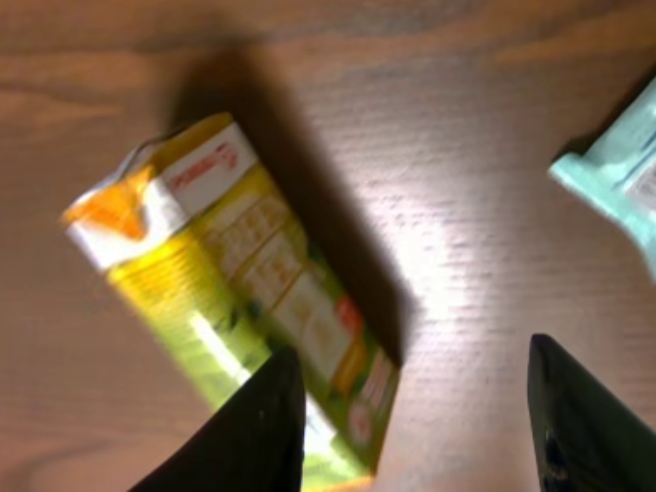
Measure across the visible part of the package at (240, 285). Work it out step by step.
Actual size ~ 13.5 cm
Edge pixels: (132, 155), (380, 451)
Apparent size = sqrt((380 - 132)**2 + (451 - 155)**2) = 386 px
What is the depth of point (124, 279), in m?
0.172
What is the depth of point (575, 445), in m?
0.068
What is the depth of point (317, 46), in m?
0.189
